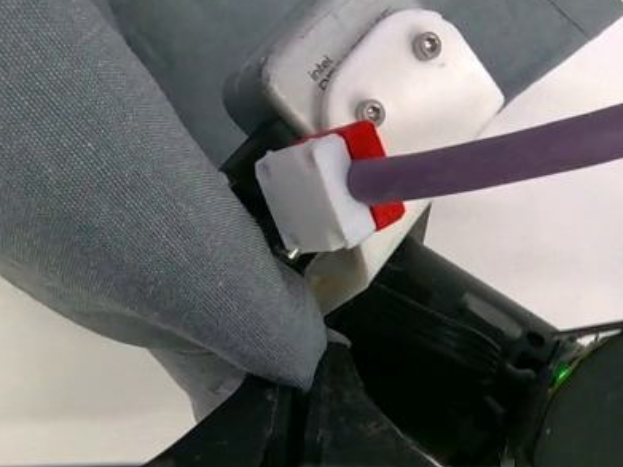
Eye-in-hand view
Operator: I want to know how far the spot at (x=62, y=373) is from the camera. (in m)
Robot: About 0.296 meters.
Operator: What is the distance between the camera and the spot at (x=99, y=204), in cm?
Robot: Somewhere near 10.4 centimeters.
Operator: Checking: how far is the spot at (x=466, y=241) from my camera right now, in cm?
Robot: About 37.0 centimeters from the camera.
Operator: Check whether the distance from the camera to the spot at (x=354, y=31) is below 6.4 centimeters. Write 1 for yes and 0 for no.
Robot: 0
